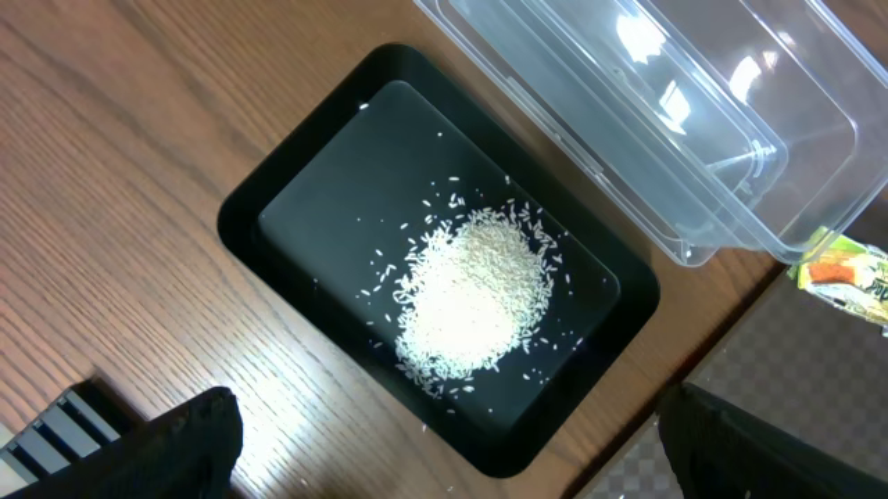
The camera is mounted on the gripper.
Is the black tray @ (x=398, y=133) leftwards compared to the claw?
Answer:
Yes
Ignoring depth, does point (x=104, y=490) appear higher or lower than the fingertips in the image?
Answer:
Lower
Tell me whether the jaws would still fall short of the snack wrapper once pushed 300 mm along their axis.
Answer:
No
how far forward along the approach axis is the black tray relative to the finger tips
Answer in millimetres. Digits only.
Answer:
282
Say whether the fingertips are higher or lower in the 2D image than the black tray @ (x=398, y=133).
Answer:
Lower
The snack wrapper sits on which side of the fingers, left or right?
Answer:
right
